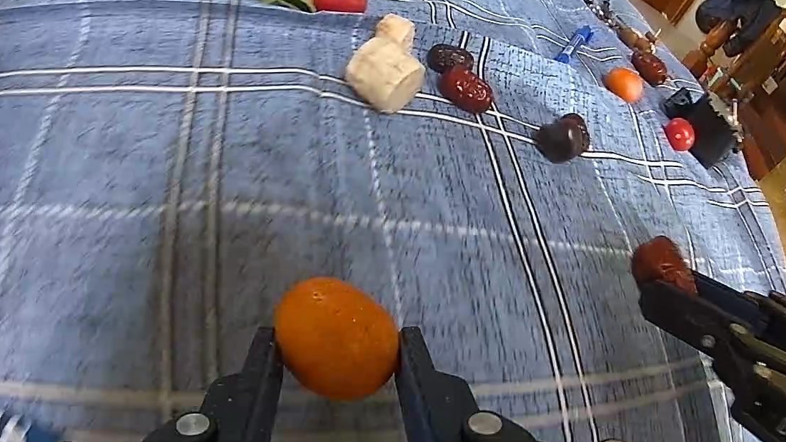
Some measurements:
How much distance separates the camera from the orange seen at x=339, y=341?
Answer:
10.2 cm.
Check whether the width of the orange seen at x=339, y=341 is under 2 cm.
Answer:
No.
